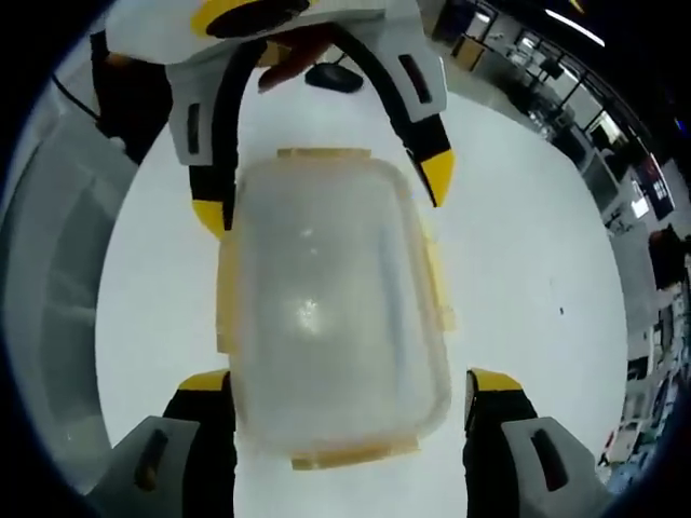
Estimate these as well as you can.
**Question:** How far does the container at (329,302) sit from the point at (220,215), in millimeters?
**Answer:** 100

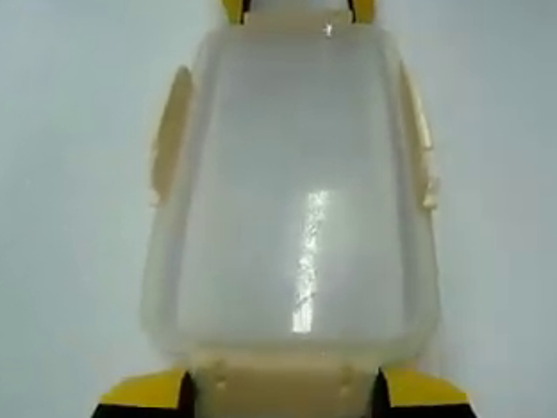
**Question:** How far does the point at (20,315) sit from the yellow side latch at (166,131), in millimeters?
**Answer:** 118

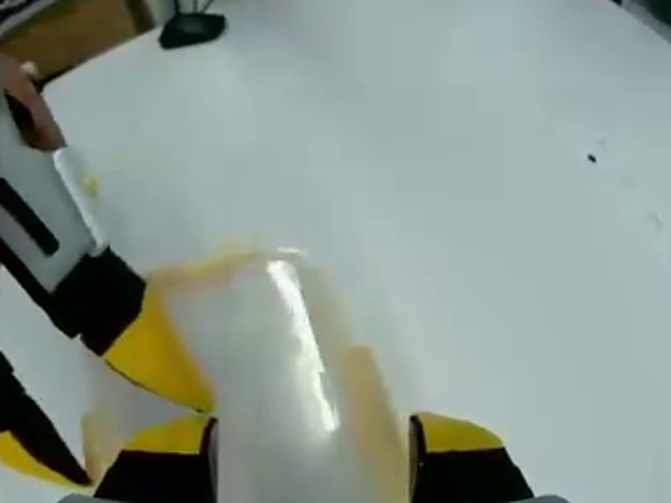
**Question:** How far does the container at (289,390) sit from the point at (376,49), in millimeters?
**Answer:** 357

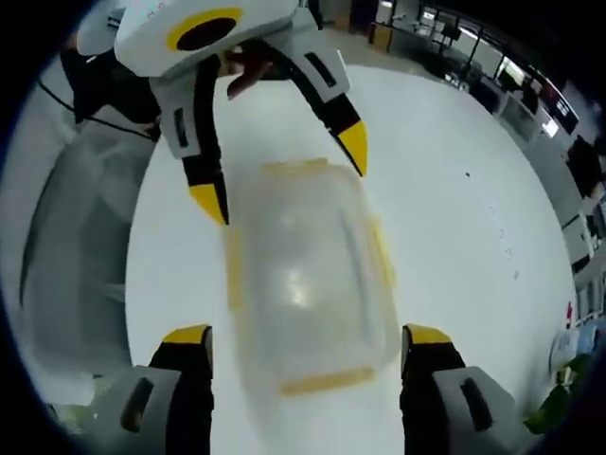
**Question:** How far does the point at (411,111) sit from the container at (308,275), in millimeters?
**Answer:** 431

